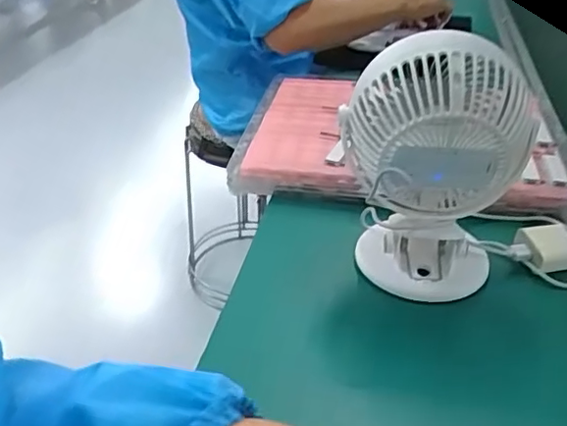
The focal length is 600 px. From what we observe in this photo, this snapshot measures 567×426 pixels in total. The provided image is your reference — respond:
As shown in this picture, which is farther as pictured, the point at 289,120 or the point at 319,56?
the point at 319,56

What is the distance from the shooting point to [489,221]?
1.934 feet

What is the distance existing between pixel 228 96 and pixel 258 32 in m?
0.256

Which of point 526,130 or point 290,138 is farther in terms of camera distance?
point 290,138

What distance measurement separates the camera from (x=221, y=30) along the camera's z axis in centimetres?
105.5

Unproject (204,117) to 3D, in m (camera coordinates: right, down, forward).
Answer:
(-0.174, -0.211, 1.328)

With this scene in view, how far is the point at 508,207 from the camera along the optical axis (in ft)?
1.947

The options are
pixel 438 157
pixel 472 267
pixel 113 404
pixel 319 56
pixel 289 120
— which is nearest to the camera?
pixel 113 404

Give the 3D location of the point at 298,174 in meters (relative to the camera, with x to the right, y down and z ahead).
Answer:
(0.016, -0.041, 0.635)

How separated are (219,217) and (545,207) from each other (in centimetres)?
134.2

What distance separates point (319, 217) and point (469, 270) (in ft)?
0.529

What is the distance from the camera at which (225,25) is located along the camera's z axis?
39.48 inches

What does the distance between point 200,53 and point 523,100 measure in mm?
809

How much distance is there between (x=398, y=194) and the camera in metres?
0.488

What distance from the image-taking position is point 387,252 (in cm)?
52.6

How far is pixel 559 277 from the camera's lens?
52.9cm

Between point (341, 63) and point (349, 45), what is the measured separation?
0.061 metres

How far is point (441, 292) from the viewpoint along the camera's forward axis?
1.648 feet

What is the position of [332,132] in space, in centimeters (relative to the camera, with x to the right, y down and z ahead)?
(5.6, -9.3, 69.4)

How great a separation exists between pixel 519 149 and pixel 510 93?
0.047 metres

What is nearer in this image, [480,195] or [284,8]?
[480,195]

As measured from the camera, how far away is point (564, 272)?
530 mm

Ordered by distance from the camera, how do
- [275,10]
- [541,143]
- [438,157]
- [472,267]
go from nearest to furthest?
[438,157] → [472,267] → [541,143] → [275,10]
